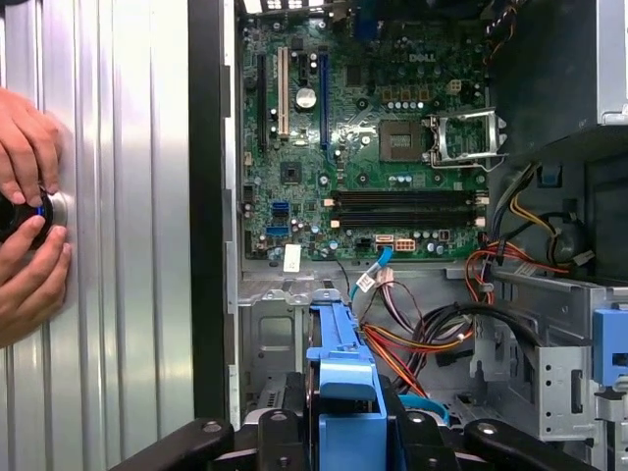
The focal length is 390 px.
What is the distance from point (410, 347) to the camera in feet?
1.09

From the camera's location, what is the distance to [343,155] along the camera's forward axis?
386 mm

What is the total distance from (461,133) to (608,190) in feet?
0.48

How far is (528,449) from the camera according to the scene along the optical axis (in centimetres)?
9.7

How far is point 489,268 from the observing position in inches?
14.67

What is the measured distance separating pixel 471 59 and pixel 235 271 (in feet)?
1.06

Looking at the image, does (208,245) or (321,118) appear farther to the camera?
(321,118)

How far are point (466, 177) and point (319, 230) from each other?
15.7 cm

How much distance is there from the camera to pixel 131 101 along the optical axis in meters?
0.40

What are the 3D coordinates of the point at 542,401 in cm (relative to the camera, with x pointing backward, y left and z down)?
(-24.6, -14.6, 10.3)

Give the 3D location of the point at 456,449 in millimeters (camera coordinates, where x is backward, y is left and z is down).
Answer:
(-109, -40, 59)

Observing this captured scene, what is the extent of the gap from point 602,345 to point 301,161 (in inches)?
11.07

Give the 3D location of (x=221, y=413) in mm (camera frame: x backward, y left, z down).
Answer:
(-232, 56, 104)

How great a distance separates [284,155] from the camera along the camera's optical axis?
38.5 cm

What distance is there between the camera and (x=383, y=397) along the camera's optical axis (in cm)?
13.0

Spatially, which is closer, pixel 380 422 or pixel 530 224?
pixel 380 422

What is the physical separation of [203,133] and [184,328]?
242mm

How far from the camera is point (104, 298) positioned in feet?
1.32

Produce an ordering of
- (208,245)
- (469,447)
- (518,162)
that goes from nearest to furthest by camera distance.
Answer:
(469,447), (208,245), (518,162)

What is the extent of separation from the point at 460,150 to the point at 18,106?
431 mm

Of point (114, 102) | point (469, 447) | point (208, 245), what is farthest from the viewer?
point (114, 102)

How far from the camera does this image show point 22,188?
0.36m

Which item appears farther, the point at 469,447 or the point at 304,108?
the point at 304,108
